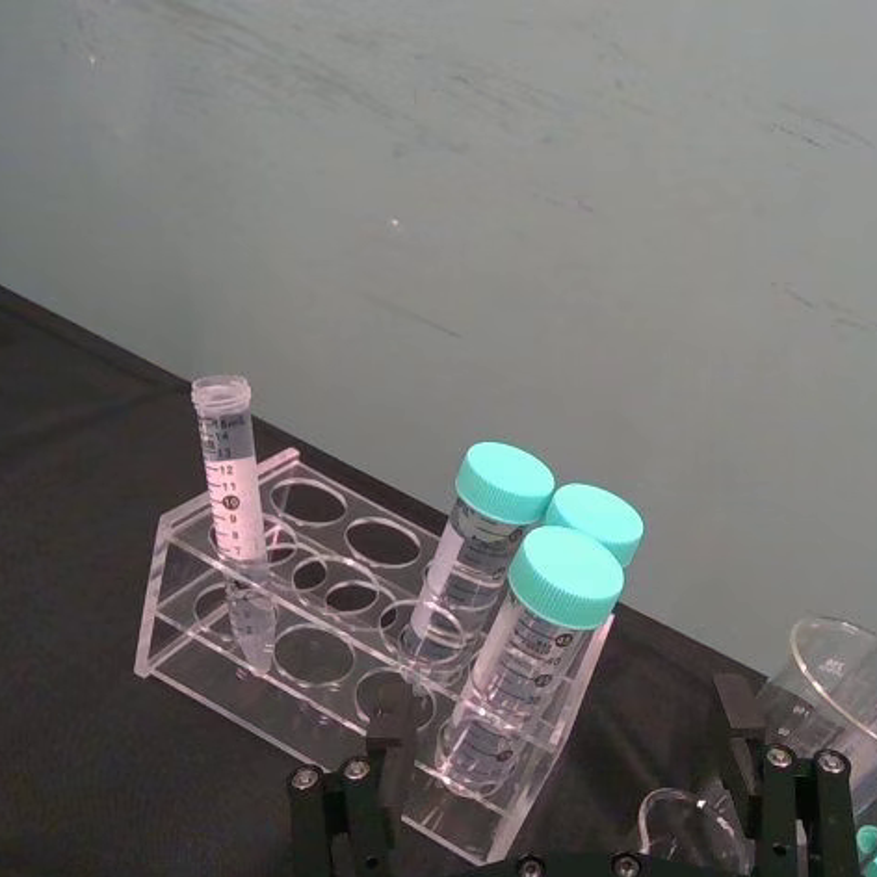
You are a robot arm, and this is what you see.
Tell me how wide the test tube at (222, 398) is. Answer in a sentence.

The real-world width of the test tube at (222, 398) is close to 1.6 centimeters.

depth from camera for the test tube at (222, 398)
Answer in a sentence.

Looking through the camera, the test tube at (222, 398) is about 23.6 centimeters away.

